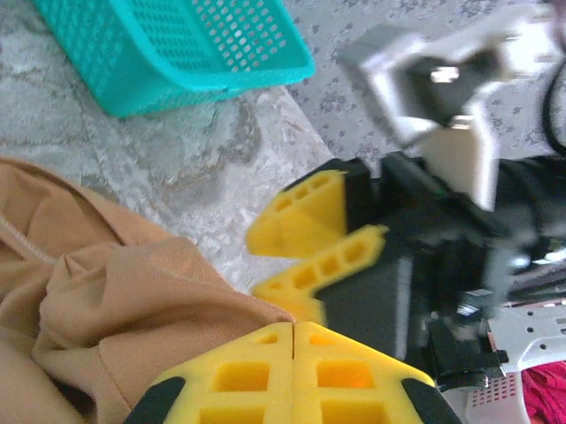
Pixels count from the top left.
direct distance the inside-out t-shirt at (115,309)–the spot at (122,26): 170 millimetres
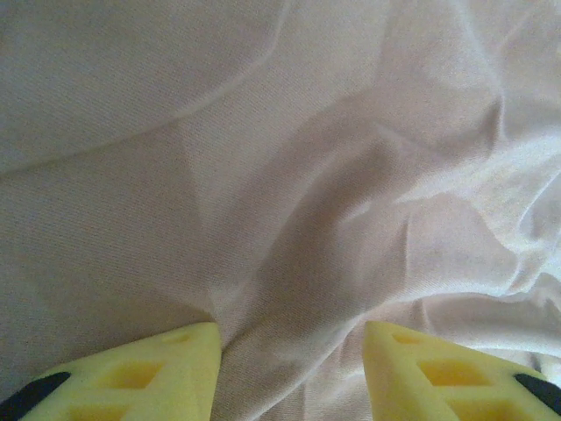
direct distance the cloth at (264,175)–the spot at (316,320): 50 millimetres
